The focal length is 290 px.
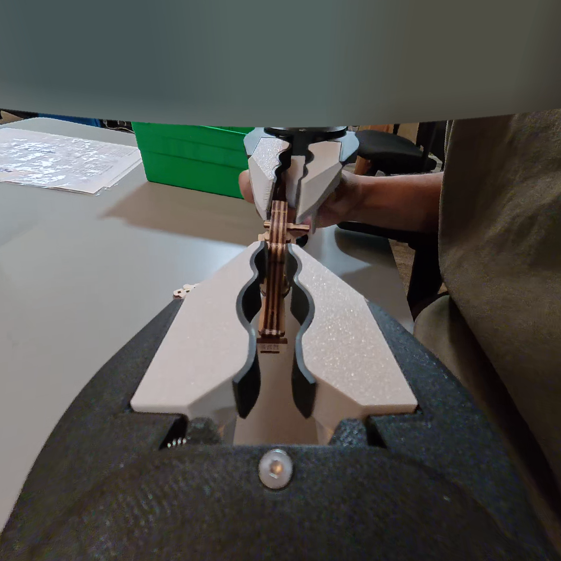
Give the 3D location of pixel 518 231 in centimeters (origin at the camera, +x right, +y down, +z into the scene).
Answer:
(14.1, -3.0, 17.1)

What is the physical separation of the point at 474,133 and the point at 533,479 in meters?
0.219

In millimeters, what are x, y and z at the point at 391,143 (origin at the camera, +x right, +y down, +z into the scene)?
(687, -854, 1767)

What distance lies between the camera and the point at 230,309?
0.299ft

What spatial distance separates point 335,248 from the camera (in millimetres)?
398

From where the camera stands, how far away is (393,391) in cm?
6.8

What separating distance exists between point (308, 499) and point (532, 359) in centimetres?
14.6

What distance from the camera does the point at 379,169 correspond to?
173.5 centimetres

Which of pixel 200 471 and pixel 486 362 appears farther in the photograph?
pixel 486 362

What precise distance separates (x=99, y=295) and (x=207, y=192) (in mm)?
258

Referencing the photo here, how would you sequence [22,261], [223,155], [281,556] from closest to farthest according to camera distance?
[281,556] → [22,261] → [223,155]

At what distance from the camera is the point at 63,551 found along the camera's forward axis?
43 mm

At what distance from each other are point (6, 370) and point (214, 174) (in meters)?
0.340

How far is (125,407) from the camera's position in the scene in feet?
0.212

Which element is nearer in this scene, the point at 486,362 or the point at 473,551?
the point at 473,551

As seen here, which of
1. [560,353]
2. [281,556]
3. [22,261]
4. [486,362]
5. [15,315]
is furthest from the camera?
[22,261]

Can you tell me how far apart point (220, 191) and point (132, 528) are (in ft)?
1.513

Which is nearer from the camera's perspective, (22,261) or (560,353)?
(560,353)

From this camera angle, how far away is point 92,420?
6.2cm

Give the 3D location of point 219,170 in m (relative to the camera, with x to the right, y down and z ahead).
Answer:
(-0.094, -0.169, 0.436)

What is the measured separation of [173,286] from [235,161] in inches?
8.92

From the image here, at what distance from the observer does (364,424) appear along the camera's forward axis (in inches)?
2.51

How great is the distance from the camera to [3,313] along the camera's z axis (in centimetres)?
24.0
